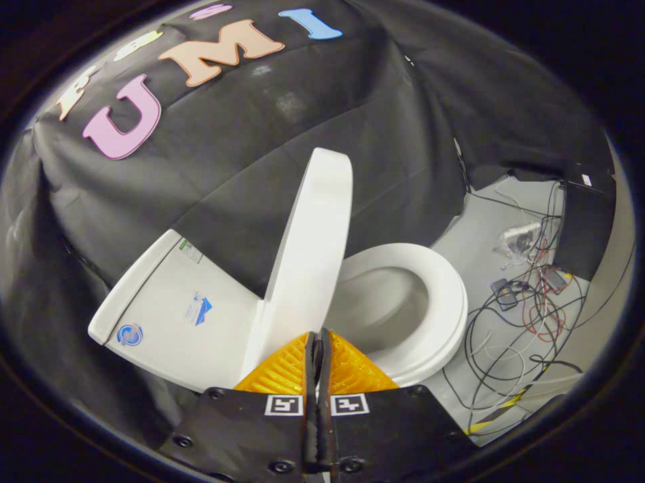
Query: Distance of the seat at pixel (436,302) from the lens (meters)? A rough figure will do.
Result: Around 0.28 meters.
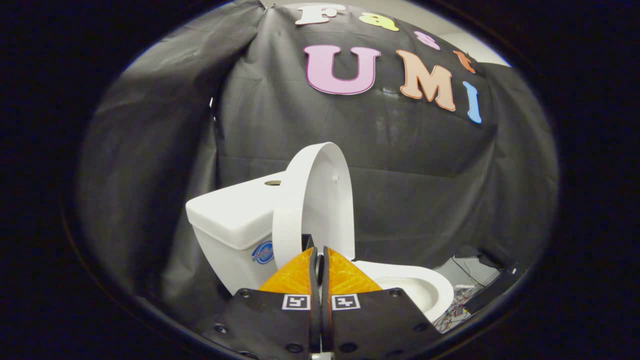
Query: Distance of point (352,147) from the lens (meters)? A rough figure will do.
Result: Around 0.60 meters.
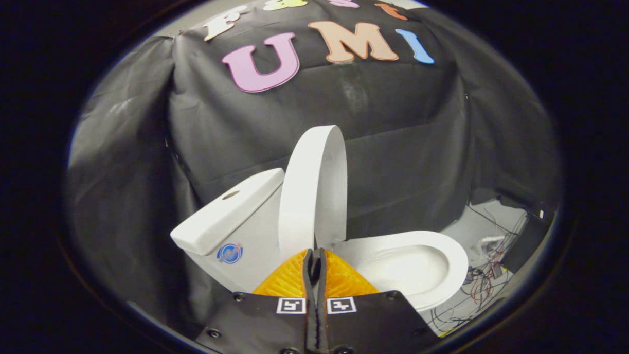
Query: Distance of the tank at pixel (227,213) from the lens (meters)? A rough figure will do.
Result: Around 0.25 meters.
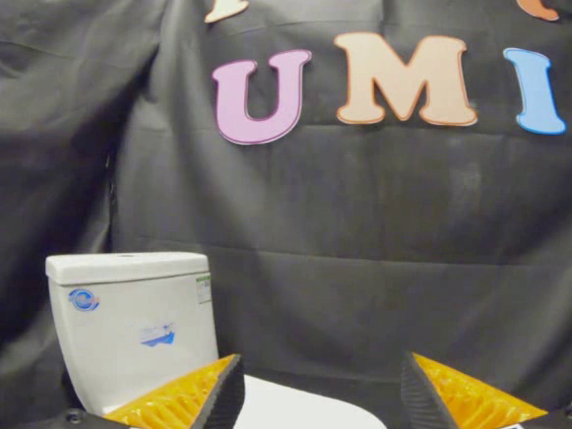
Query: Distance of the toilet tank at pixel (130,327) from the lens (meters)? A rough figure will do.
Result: Around 0.51 meters.
